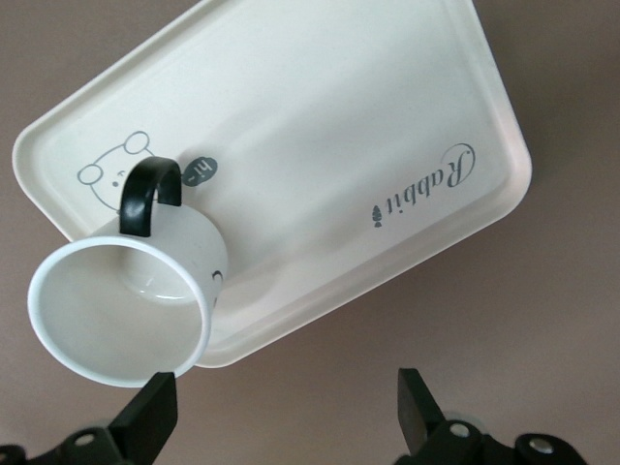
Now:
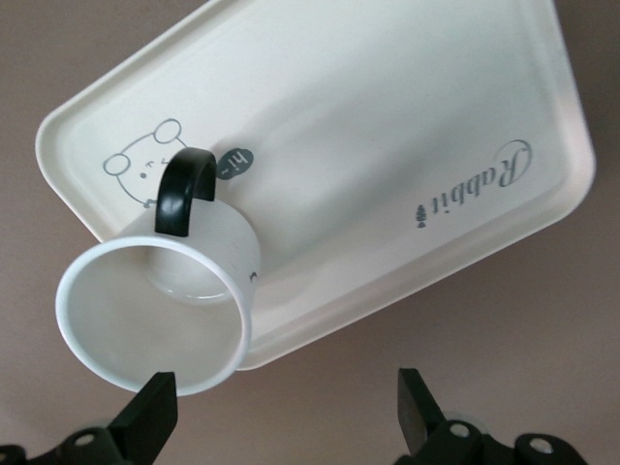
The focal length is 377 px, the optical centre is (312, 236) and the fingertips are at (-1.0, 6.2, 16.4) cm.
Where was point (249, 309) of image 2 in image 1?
[211, 305]
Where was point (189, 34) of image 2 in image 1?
[153, 54]
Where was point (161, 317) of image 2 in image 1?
[133, 316]
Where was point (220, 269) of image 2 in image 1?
[180, 267]
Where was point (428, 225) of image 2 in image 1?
[384, 224]
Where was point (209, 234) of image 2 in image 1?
[171, 235]
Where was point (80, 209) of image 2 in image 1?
[56, 217]
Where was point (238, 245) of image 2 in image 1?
[201, 245]
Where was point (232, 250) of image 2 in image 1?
[195, 249]
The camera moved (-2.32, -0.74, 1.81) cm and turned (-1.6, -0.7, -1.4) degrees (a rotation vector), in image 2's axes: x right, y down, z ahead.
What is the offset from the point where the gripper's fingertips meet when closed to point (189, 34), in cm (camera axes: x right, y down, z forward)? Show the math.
Same point in image 1: (153, 54)
Lens distortion: small
With the camera's turn undone = (153, 54) rotated by (1.6, 0.7, 1.4) degrees = (161, 38)
Shift in x = 161 - 189 = -28 px
Pixels from centre = 161 - 312 = -151 px
Depth = (focal length * move right - pixels from centre * move ahead) / shift = (377 * (-2.32) - (-151) * 1.81) / (-28) = (-874.64 - (-273.31)) / (-28) = -601.33 / (-28) = 21.5 cm
Right of the camera: about -7.1 cm
Down from the camera: about -11.7 cm
From the fingertips = (right, down, depth) - fingertips = (-7.1, -11.7, 21.5) - (-1.0, 6.2, 16.4) = (-6.1, -17.9, 5.1) cm
Would closing now pinch that exact spot? no
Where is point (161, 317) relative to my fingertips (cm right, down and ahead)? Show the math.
Same point in image 1: (133, 316)
Lens distortion: small
With the camera's turn undone = (133, 316) rotated by (1.6, 0.7, 1.4) degrees = (138, 300)
Shift in x = 138 - 161 = -23 px
Pixels from centre = 138 - 312 = -174 px
Depth = (focal length * move right - pixels from centre * move ahead) / shift = (377 * (-2.32) - (-174) * 1.81) / (-23) = (-874.64 - (-314.94)) / (-23) = -559.7 / (-23) = 24.3 cm
Right of the camera: about -9.9 cm
Down from the camera: about 5.2 cm
From the fingertips = (right, down, depth) - fingertips = (-9.9, 5.2, 24.3) - (-1.0, 6.2, 16.4) = (-8.9, -1.0, 7.9) cm
Would closing now pinch that exact spot? no
